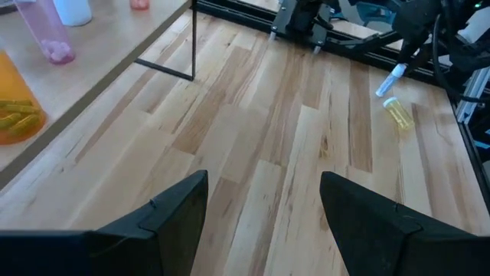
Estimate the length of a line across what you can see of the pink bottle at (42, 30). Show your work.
True size ~ 2.4 cm
Endpoints: (32, 35), (61, 22)
Apparent size = sqrt((61 - 32)**2 + (35 - 22)**2) = 32 px
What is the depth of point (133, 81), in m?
0.43
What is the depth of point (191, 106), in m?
0.41
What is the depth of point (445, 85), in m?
0.45
